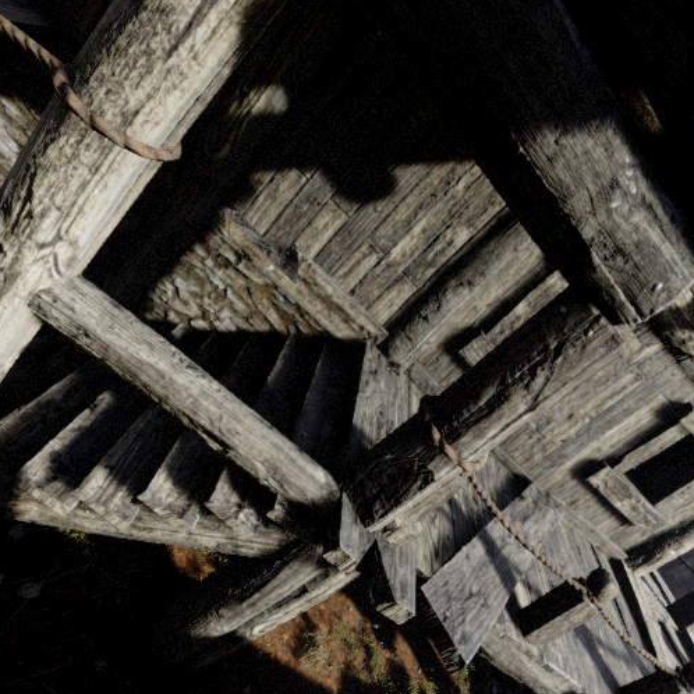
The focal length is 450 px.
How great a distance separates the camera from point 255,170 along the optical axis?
4008 mm

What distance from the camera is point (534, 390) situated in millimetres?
2327

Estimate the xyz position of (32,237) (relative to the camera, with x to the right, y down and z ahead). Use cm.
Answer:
(-139, -48, 202)

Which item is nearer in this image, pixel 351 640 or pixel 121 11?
pixel 121 11

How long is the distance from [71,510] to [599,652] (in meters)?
4.71

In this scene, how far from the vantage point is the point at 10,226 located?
6.57ft

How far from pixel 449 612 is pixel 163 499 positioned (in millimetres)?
1913

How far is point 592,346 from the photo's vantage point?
7.35ft

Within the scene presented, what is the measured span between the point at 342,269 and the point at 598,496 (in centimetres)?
437

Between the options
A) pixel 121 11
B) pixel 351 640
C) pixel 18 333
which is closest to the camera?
pixel 121 11

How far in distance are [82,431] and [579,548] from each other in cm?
566

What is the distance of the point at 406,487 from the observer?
102 inches

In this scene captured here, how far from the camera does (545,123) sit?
5.77 ft

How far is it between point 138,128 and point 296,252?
249cm

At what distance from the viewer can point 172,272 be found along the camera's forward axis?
14.5ft

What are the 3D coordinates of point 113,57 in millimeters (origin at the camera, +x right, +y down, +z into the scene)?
(-873, -1079, 1730)

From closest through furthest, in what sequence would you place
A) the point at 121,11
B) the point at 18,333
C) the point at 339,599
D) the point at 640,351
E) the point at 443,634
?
1. the point at 121,11
2. the point at 18,333
3. the point at 443,634
4. the point at 640,351
5. the point at 339,599

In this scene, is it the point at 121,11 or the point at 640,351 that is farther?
the point at 640,351

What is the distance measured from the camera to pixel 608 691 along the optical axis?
3.71m

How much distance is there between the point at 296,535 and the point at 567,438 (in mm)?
3841

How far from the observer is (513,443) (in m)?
5.24

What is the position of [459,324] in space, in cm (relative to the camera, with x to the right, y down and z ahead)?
(117, -23, 464)

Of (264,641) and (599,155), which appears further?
(264,641)
